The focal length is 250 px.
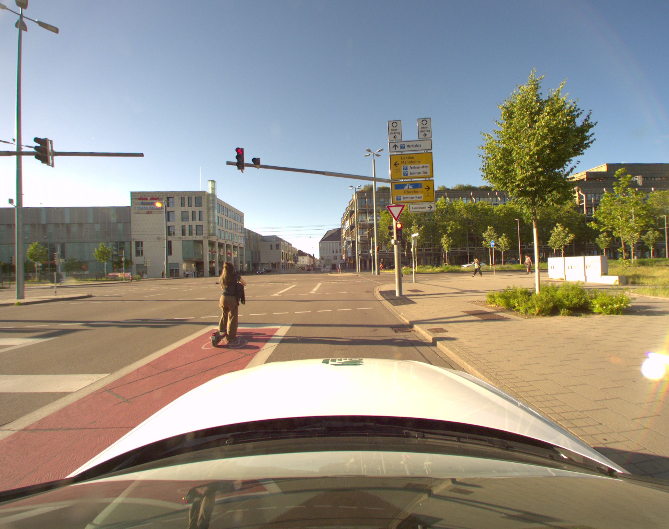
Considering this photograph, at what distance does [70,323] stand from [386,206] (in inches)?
449

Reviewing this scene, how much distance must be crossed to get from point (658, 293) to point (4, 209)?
335 ft

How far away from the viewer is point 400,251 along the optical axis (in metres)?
66.7

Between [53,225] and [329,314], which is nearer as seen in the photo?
[329,314]

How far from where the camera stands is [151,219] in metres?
60.7

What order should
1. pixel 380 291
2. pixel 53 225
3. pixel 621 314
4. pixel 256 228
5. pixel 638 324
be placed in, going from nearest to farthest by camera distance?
pixel 638 324 → pixel 621 314 → pixel 380 291 → pixel 256 228 → pixel 53 225

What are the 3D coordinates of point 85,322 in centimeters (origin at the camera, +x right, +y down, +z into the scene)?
(-705, 163, 695)

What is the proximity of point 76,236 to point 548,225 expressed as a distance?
369 ft

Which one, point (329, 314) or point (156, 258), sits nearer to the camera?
point (329, 314)

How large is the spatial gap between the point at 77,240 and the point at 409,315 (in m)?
82.9

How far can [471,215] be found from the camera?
182 ft

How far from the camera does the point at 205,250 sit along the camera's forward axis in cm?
6158

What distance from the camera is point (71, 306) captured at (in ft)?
32.5

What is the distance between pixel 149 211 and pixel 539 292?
247 feet

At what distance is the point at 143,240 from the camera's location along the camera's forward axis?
60366 millimetres

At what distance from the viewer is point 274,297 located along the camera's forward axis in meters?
11.9

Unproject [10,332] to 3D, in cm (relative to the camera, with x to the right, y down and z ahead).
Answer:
(-789, 164, 601)

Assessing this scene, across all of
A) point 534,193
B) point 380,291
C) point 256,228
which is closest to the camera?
point 534,193

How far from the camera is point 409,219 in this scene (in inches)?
2354

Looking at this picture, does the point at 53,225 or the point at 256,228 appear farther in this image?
the point at 53,225

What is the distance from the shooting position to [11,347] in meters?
4.82

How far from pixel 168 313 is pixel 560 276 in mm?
20701

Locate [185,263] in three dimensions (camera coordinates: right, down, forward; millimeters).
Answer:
(-38483, 156, 62534)
